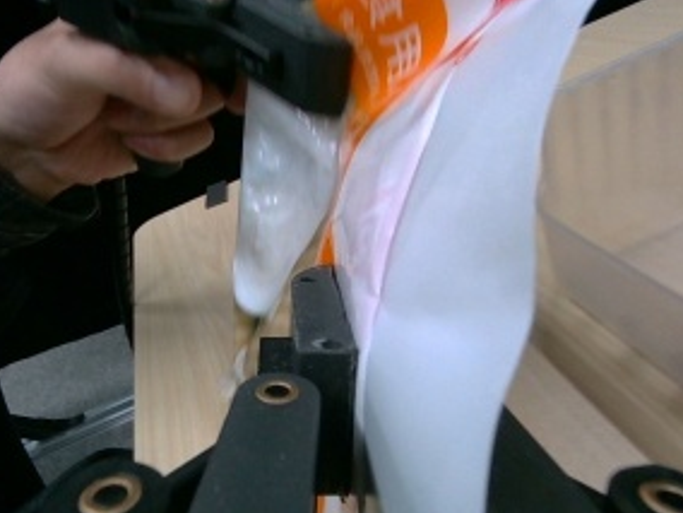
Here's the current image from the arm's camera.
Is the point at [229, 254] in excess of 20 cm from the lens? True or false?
true
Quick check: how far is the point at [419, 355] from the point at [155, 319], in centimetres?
31.5 cm
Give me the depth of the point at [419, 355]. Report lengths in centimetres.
6.7 cm
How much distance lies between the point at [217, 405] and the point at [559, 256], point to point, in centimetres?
18.1 cm
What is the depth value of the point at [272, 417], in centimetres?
6.5 cm
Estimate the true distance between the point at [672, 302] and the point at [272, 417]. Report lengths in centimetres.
16.3 cm
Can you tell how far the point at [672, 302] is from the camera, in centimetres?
18.1 cm
